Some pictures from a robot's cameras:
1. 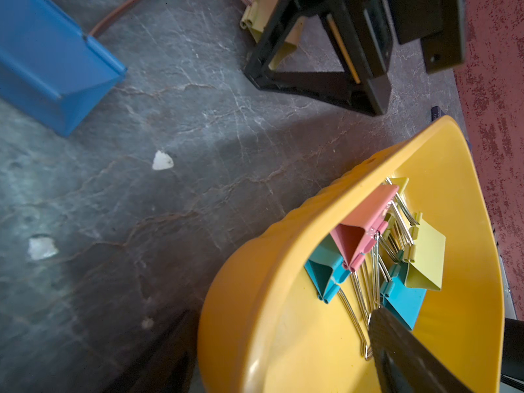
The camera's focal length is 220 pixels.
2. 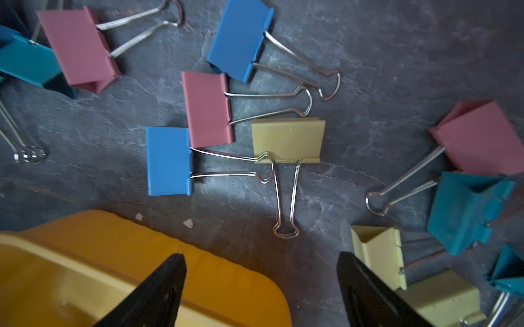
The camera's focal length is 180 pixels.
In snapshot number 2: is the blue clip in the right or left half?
left
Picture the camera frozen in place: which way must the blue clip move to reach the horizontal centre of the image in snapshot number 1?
right
